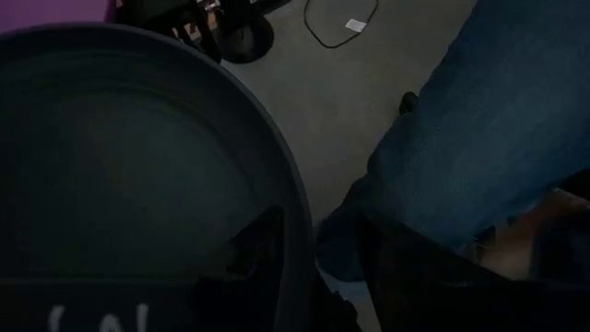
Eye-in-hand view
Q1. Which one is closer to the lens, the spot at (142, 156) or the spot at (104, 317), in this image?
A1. spot at (104, 317)

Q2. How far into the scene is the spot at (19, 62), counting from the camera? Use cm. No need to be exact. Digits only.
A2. 13

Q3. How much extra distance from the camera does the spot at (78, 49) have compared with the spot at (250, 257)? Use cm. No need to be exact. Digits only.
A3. 6

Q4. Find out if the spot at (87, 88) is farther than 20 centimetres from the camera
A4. Nope

